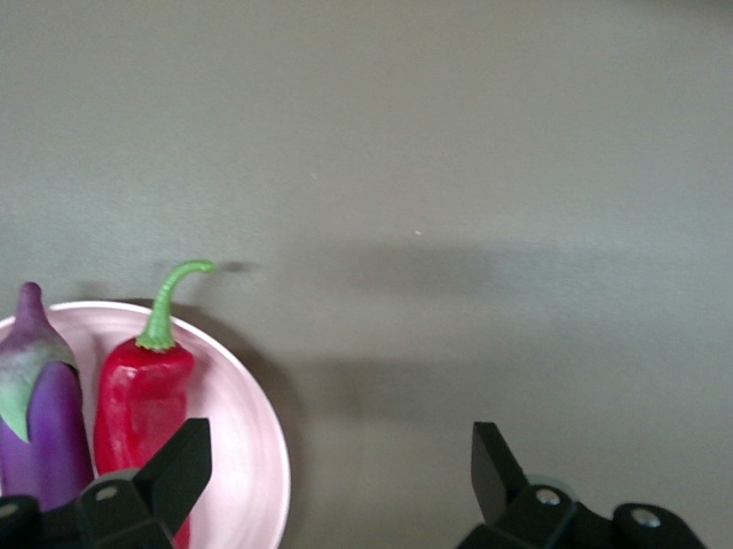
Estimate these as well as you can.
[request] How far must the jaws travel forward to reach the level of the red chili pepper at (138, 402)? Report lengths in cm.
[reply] 5.0
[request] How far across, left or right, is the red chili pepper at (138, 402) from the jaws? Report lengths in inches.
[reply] left: 4.0
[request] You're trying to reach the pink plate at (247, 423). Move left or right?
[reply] left
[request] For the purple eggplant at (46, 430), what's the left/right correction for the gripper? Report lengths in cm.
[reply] left: 14.1
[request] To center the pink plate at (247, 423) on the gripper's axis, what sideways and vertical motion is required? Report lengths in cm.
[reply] left: 6.0, down: 2.9
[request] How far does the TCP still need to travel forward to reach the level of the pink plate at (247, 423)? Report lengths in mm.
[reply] 88
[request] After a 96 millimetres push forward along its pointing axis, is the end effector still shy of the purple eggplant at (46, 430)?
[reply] Nope
